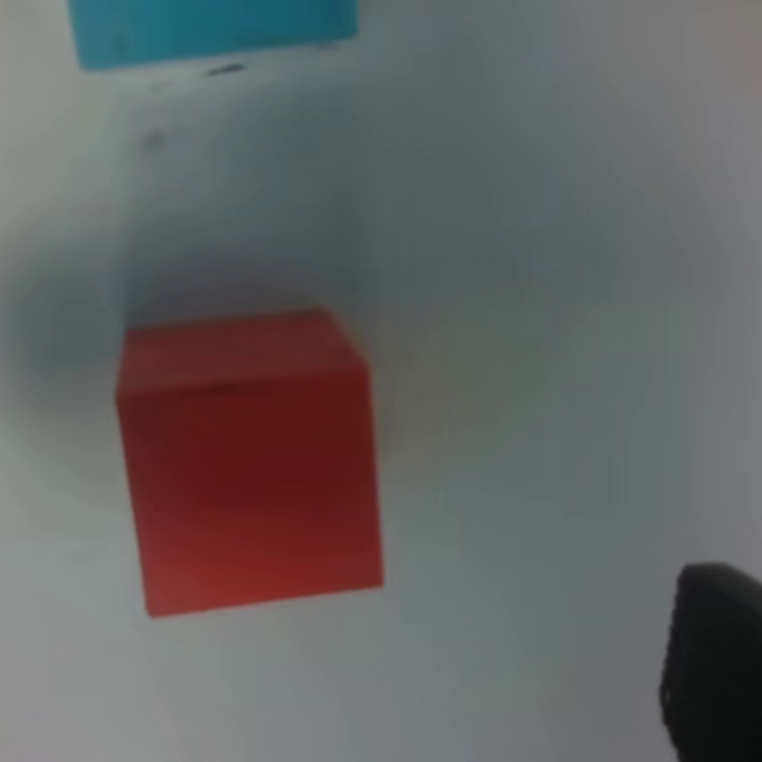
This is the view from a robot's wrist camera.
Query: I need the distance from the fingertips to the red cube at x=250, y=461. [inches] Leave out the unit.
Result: 1.5
